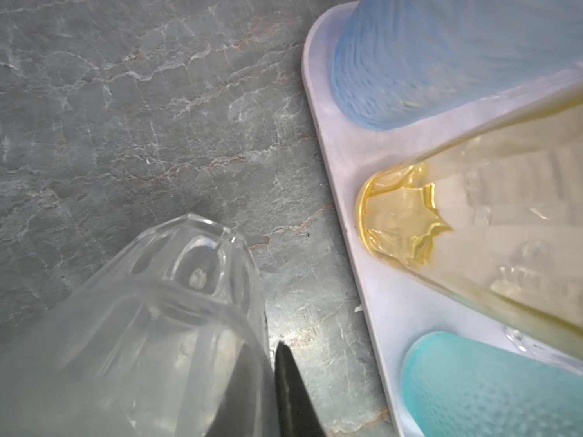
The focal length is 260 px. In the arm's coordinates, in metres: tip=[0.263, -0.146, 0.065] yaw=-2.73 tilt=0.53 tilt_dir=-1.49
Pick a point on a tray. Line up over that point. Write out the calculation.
Tray: at (408, 310)
Going straight down, the gripper lands at: (264, 358)
Error right in the image: about 0.107 m
Error up in the image: about -0.011 m (as if seen from straight overhead; perspective puts the point's pixel above the landing spot)
Image right, in the arm's axes = (cos(yaw), sin(yaw)) = (cos(-2.73), sin(-2.73)) = (-0.916, -0.400)
Image up, in the arm's axes = (-sin(yaw), cos(yaw)) = (0.400, -0.916)
Move = error right * image right + error up * image up = 0.107 * (-0.916, -0.400) + (-0.011) * (0.400, -0.916) = (-0.102, -0.033) m
Goal = tip + move = (0.263, -0.146) + (-0.102, -0.033) = (0.161, -0.179) m
Distance to move = sqrt((-0.102)^2 + (-0.033)^2) = 0.107 m
Lined up to begin with (within 0.02 m)? 0.107 >= 0.02, so no
